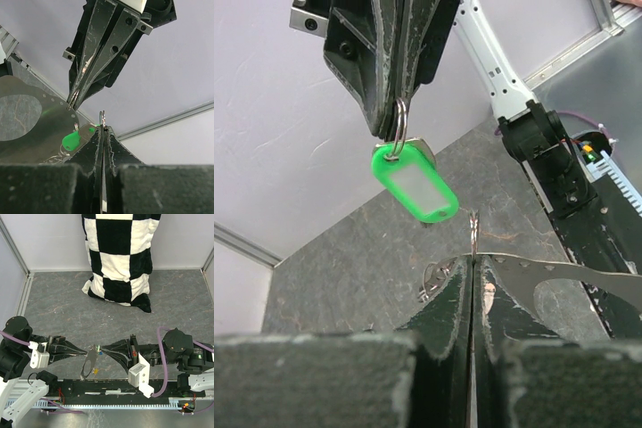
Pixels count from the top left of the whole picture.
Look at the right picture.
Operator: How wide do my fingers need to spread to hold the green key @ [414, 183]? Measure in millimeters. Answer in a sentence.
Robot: Measured across, the green key @ [414, 183] comes to 21 mm.
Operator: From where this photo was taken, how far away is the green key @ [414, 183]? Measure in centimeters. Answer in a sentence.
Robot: Looking through the camera, the green key @ [414, 183] is about 15.6 cm away.
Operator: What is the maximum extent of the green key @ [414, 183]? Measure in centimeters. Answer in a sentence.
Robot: The length of the green key @ [414, 183] is about 4.0 cm.
